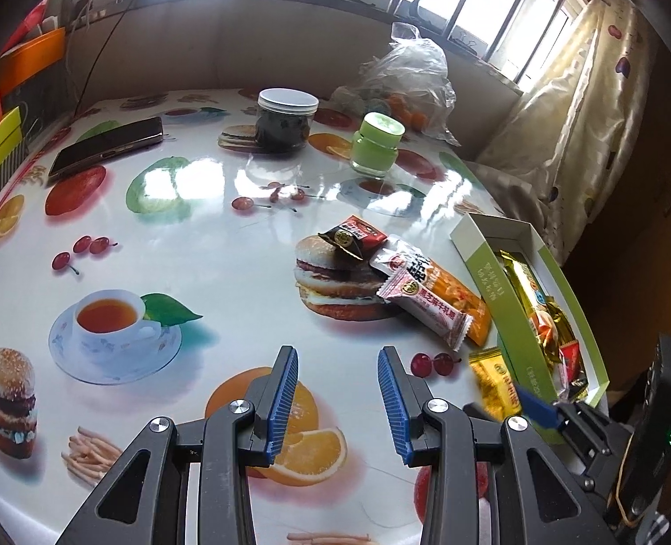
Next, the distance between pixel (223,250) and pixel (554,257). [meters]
Approx. 0.734 m.
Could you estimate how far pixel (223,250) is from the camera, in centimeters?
Approx. 18.8 cm.
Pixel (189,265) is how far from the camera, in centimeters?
Approx. 17.3 cm.
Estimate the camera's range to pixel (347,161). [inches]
Approx. 12.4 in.
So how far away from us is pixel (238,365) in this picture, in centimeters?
Approx. 14.5 cm.
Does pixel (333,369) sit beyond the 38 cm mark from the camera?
No.
